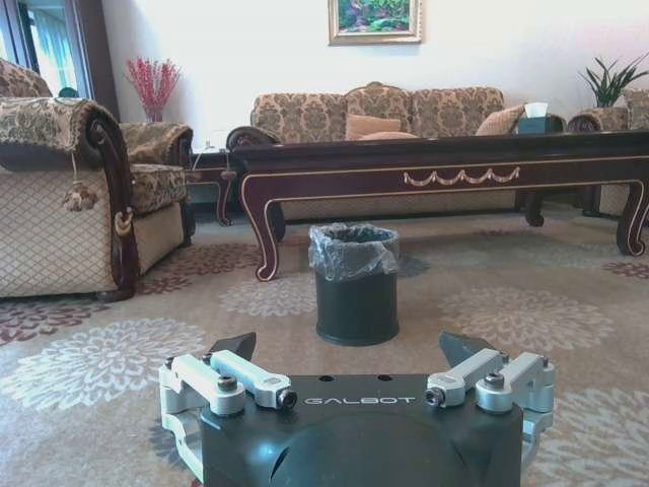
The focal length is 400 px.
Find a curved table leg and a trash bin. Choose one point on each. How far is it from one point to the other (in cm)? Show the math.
Curved table leg: pixel (634, 215), depth ≈ 163.4 cm
Trash bin: pixel (352, 259), depth ≈ 94.4 cm
Difference in the image plane ≈ 121.9 cm
Depth difference = 163.4 − 94.4 = 69.0 cm
Total distance = √(difference in the image plane² + depth difference²) = √(121.9² + 69.0²) = 140.1 cm
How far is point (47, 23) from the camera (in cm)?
243.9
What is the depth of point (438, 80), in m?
3.512
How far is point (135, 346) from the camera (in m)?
1.060
